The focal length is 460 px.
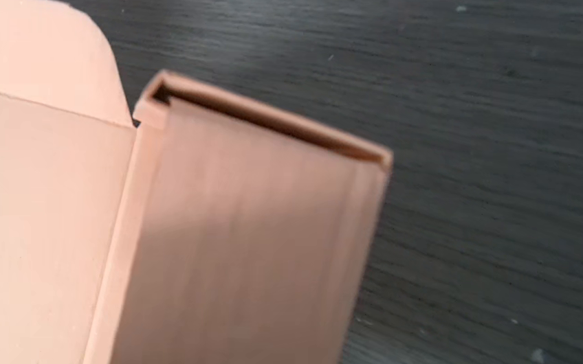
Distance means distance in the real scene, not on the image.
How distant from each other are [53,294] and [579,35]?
0.185 metres

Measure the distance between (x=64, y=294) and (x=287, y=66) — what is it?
0.392 feet

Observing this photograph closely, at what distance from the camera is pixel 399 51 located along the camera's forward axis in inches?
6.87

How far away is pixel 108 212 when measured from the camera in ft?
0.537

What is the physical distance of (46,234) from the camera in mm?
161

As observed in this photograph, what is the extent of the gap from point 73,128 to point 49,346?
82mm

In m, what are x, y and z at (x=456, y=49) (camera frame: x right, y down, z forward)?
(0.048, -0.040, 0.170)

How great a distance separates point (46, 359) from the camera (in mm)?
165

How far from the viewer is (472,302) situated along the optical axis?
16.3 centimetres

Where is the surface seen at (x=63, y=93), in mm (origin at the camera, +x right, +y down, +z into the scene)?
(-84, -31, 157)

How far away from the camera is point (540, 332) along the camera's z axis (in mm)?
158

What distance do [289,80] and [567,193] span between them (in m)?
0.086

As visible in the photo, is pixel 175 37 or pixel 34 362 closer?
pixel 34 362

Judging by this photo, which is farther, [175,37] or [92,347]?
[175,37]

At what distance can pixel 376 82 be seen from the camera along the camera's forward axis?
17.6 centimetres

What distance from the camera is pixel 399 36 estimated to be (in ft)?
0.574

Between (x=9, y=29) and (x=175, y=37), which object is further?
(x=175, y=37)

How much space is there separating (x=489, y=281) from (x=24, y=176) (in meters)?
0.157

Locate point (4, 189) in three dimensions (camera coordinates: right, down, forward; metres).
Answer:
(-0.110, 0.003, 0.157)

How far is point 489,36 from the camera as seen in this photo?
168 millimetres

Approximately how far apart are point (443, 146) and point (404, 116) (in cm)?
1.4
